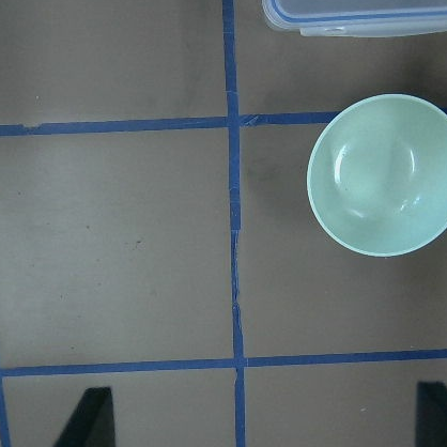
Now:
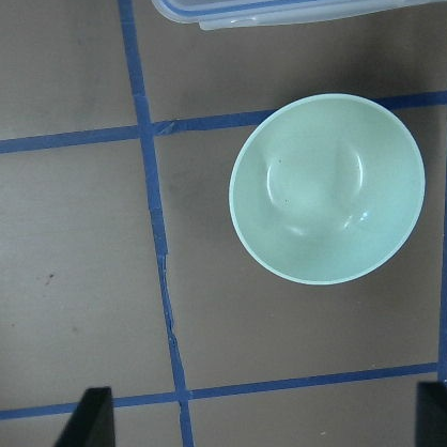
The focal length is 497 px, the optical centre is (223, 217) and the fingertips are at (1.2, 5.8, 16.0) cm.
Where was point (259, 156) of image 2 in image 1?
[329, 147]
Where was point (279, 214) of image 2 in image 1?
[341, 199]
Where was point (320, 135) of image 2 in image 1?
[379, 133]
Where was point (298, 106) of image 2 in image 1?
[369, 102]
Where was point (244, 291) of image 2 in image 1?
[302, 268]
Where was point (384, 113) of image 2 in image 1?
[437, 113]
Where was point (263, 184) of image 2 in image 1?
[330, 171]
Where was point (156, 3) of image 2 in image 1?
[268, 12]
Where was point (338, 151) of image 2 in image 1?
[394, 147]
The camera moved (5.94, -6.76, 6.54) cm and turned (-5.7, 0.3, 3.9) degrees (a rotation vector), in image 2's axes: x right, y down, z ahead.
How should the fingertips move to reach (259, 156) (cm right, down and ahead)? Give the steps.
Same point in image 1: (329, 147)
Lens distortion: small
Without the rotation = (329, 147) rotated by (5.7, -0.3, -3.9) degrees = (322, 89)
Parallax in y = 89 - 156 = -67 px
Pixels from centre = 89 - 217 = -128 px
Depth = (focal length * move down - pixels from centre * move ahead) / parallax = (497 * (-6.76) - (-128) * 6.54) / (-67) = (-3359.72 - (-837.12)) / (-67) = -2522.6 / (-67) = 37.7 cm
Right of the camera = (x - centre x) * depth / focal length = (259 - 223) * 37.7 / 497 = 2.7 cm
Down from the camera = (y - centre y) * depth / focal length = (156 - 217) * 37.7 / 497 = -4.6 cm
From the fingertips = (right, down, depth) - fingertips = (2.7, -4.6, 37.7) - (1.2, 5.8, 16.0) = (1.5, -10.4, 21.7) cm
Between the fingers? no
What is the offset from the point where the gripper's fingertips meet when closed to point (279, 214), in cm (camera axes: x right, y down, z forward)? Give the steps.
Same point in image 1: (341, 199)
Lens distortion: small
Without the rotation = (341, 199) rotated by (5.7, -0.3, -3.9) degrees = (336, 141)
Parallax in y = 141 - 214 = -73 px
Pixels from centre = 141 - 217 = -76 px
Depth = (focal length * move down - pixels from centre * move ahead) / parallax = (497 * (-6.76) - (-76) * 6.54) / (-73) = (-3359.72 - (-497.04)) / (-73) = -2862.68 / (-73) = 39.2 cm
Right of the camera = (x - centre x) * depth / focal length = (279 - 223) * 39.2 / 497 = 4.4 cm
Down from the camera = (y - centre y) * depth / focal length = (214 - 217) * 39.2 / 497 = -0.2 cm
From the fingertips = (right, down, depth) - fingertips = (4.4, -0.2, 39.2) - (1.2, 5.8, 16.0) = (3.2, -6.0, 23.2) cm
Between the fingers? no
